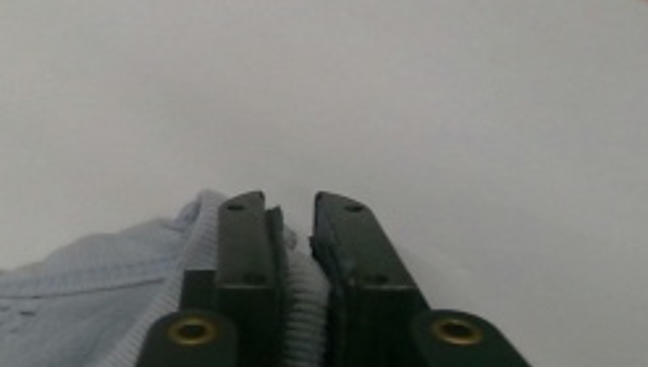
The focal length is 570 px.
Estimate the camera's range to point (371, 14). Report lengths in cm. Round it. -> about 16 centimetres
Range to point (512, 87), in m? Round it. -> about 0.15 metres
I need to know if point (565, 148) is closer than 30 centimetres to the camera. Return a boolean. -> true
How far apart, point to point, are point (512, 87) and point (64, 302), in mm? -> about 120 millimetres
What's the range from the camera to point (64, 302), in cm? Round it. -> about 9 centimetres
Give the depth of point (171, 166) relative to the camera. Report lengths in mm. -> about 125 millimetres
